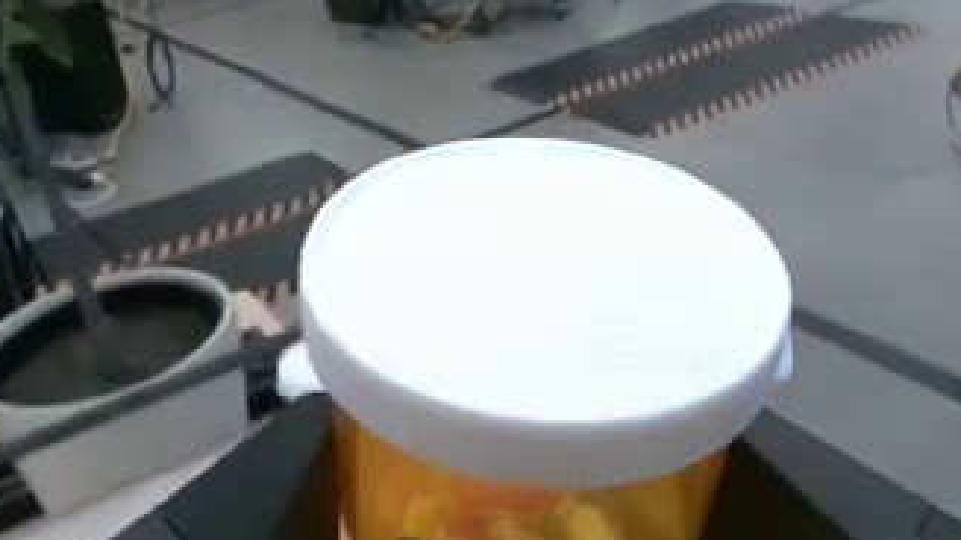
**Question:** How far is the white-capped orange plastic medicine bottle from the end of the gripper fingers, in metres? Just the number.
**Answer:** 0.030

